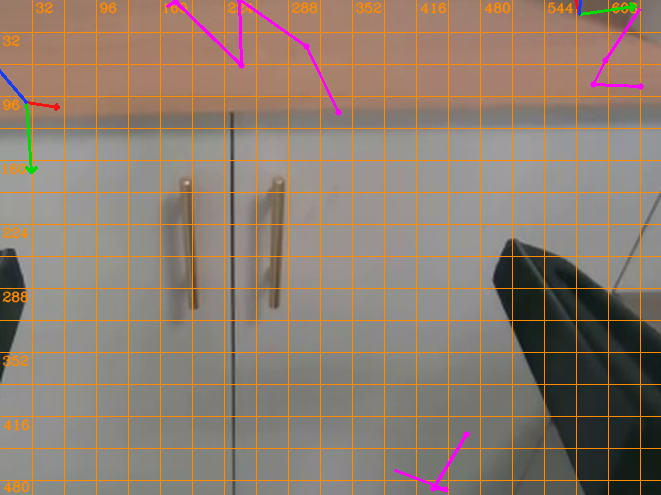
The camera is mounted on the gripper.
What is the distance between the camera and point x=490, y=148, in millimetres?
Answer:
561 millimetres.
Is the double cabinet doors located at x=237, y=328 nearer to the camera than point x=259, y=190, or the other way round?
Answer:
Point x=259, y=190.
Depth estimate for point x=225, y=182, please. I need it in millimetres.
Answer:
540 millimetres.
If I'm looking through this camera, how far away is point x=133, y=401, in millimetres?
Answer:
683 millimetres.
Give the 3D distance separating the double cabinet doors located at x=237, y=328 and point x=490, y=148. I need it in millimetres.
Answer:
288 millimetres.
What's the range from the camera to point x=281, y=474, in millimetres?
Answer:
810 millimetres.
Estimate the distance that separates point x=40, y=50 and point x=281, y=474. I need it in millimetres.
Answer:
577 millimetres.
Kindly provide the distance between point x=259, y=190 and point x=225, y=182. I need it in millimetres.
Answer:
30 millimetres.
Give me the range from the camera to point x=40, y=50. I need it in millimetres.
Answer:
550 millimetres.
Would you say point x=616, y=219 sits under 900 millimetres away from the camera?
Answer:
Yes.
